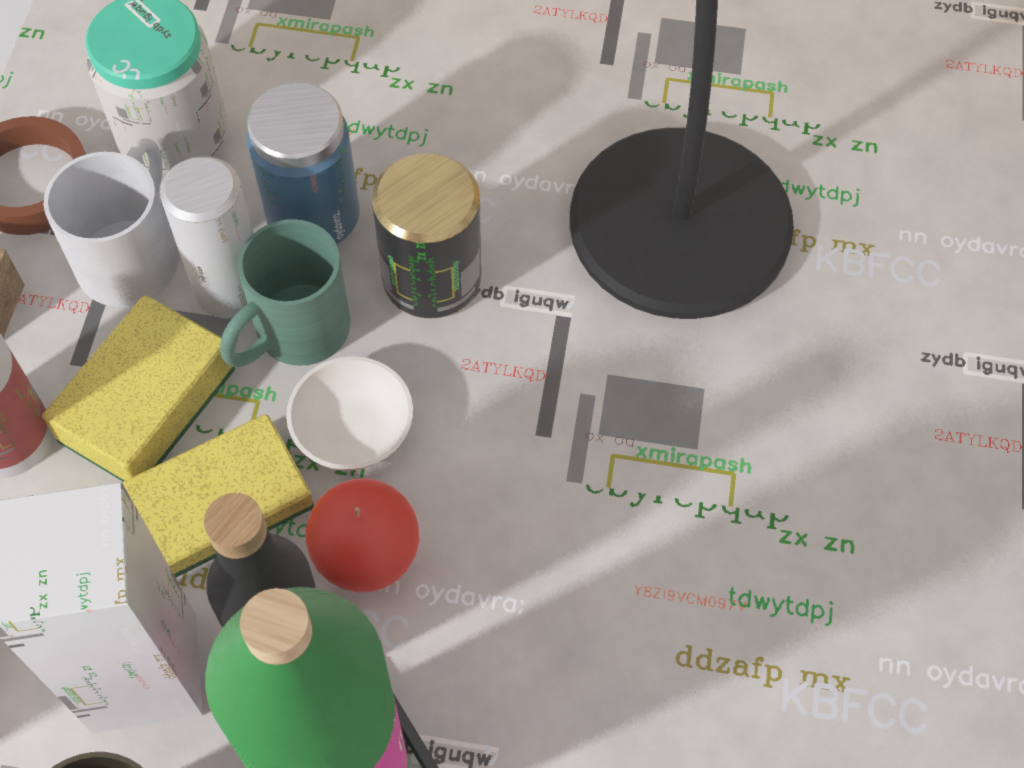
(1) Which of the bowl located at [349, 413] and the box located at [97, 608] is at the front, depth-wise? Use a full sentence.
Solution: In the depth comparison of the bowl located at [349, 413] and the box located at [97, 608], the closer one is the box.
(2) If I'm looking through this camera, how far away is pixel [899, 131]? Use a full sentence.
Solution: Seen from the camera, pixel [899, 131] lies at a depth of 116.1 cm.
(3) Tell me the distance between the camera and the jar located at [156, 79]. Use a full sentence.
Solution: Looking through the camera, the jar located at [156, 79] is about 103.8 cm away.
